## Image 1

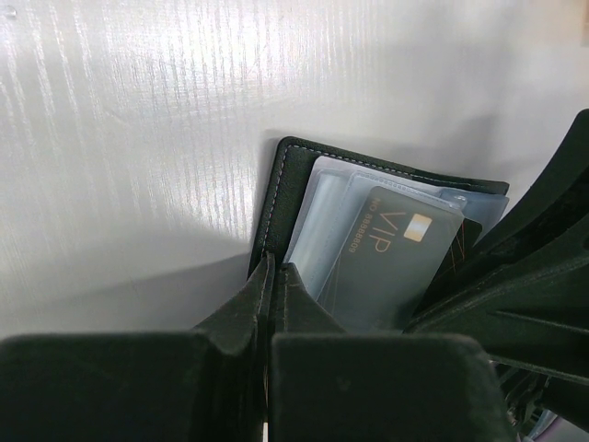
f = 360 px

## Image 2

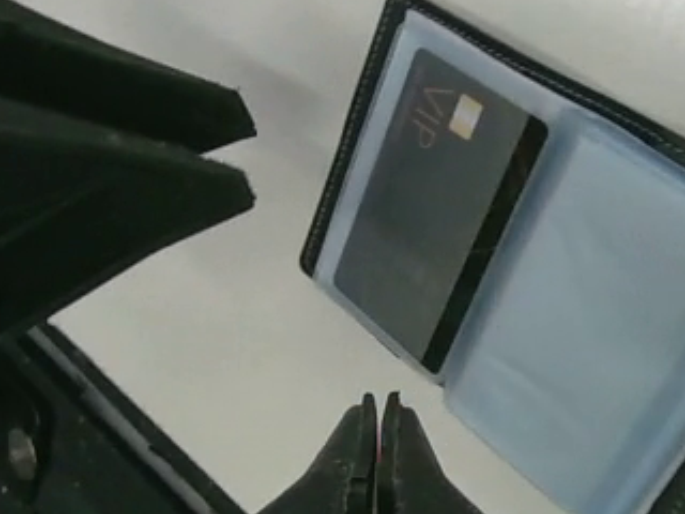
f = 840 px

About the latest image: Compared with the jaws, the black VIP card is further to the right in the image.
